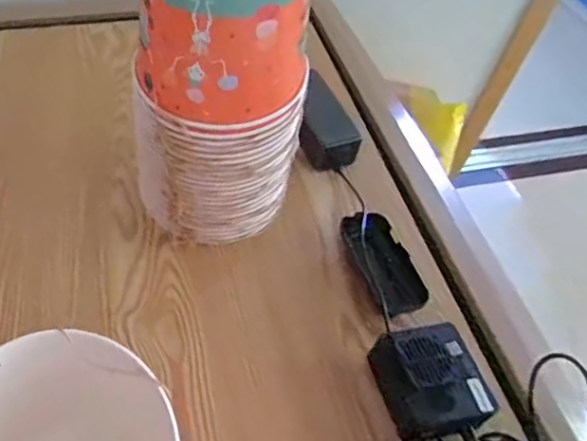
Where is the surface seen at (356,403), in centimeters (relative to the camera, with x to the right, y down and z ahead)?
(4.8, 15.4, 54.8)

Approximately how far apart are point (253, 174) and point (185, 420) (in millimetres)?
221

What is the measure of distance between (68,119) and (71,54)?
146 mm

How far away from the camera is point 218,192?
1.748ft

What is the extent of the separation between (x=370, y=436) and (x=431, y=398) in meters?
0.060

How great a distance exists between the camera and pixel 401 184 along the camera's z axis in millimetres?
701

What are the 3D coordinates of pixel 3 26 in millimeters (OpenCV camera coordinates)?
(-446, -297, 771)

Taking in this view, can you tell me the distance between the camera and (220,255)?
599mm

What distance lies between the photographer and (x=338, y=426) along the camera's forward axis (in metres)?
0.538

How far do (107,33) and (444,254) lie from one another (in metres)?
0.525

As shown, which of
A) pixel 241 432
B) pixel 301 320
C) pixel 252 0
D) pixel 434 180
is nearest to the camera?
pixel 252 0

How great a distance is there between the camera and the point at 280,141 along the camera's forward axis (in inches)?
20.42

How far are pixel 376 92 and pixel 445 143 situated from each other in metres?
0.407

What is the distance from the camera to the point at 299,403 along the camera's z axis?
54.2cm

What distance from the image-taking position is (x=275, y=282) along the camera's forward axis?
0.593 m

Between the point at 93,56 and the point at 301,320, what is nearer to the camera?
the point at 301,320

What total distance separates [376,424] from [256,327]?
0.126 m

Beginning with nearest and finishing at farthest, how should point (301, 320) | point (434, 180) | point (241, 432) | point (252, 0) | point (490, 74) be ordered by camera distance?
point (252, 0) → point (241, 432) → point (301, 320) → point (434, 180) → point (490, 74)

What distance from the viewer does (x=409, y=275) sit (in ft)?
1.992

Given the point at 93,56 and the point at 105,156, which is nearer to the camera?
the point at 105,156

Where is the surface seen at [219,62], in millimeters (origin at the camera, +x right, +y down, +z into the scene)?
(-55, -120, 414)

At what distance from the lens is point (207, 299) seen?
0.574 m

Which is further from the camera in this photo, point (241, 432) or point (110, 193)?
point (110, 193)
